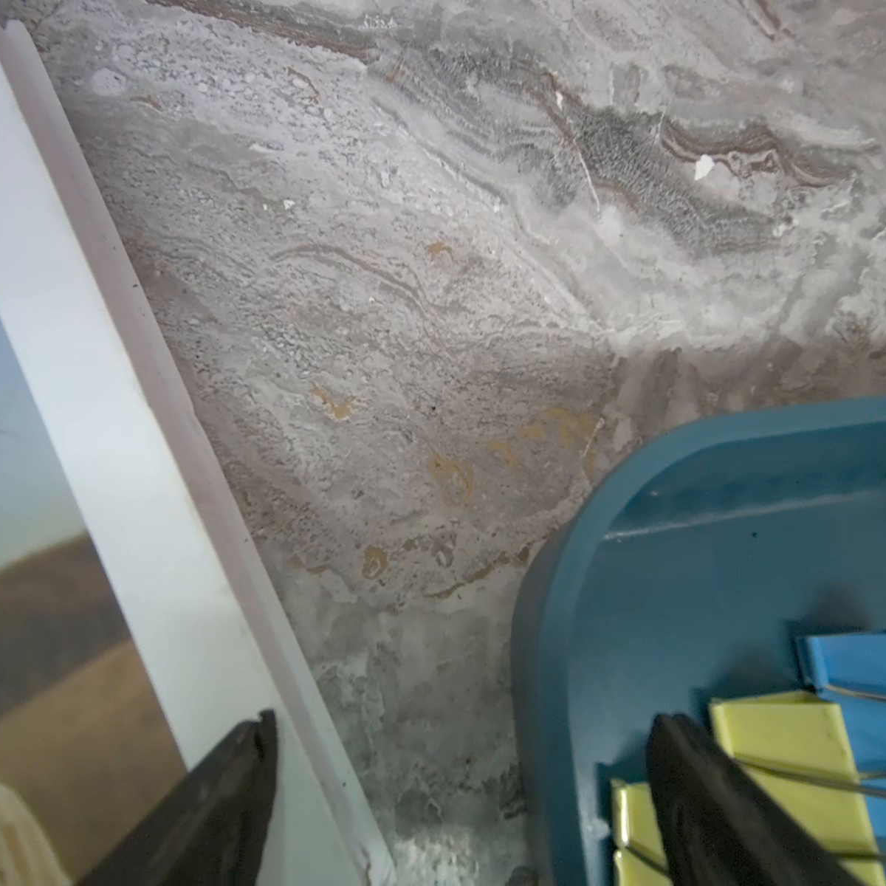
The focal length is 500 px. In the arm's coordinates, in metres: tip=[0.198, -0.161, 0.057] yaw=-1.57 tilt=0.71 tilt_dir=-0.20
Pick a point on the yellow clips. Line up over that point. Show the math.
Yellow clips: at (786, 751)
Where the gripper would land: (439, 671)
Error right in the image ≈ 0.092 m
Error up in the image ≈ -0.019 m
Image right, in the arm's axes = (cos(yaw), sin(yaw)) = (cos(-1.57), sin(-1.57)) = (0.001, -1.000)
Image up, in the arm's axes = (-sin(yaw), cos(yaw)) = (1.000, 0.001)
Move = error right × image right + error up × image up = 0.092 × (0.001, -1.000) + (-0.019) × (1.000, 0.001) = (-0.019, -0.092) m
Goal = tip + move = (0.198, -0.161) + (-0.019, -0.092) = (0.179, -0.253) m
Length of the move = √((-0.019)² + (-0.092)²) = 0.094 m
Lined up before moving (within 0.02 m)? 0.094 ≥ 0.02, so no
